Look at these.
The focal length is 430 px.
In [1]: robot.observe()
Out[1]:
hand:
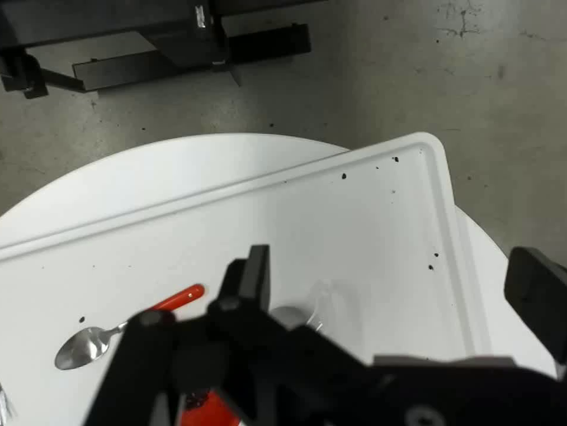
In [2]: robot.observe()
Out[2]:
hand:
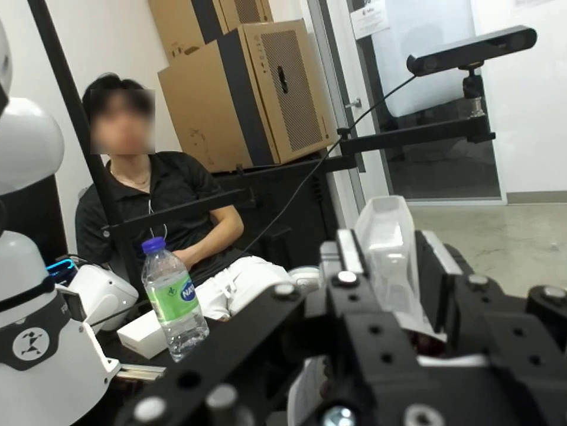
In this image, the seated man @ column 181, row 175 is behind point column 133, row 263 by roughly 583 mm.
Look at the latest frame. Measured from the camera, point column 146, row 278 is 647 mm away.
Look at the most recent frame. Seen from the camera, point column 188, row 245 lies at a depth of 1445 mm.
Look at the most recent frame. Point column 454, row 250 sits 145 mm from the camera.
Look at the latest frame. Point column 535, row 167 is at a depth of 2734 mm.
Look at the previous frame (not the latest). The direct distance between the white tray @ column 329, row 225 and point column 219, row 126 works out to 924 mm.
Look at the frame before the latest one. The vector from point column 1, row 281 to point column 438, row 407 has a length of 586 mm.
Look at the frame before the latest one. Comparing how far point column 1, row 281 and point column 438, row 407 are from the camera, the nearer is point column 438, row 407.
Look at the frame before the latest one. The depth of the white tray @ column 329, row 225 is 543 mm.
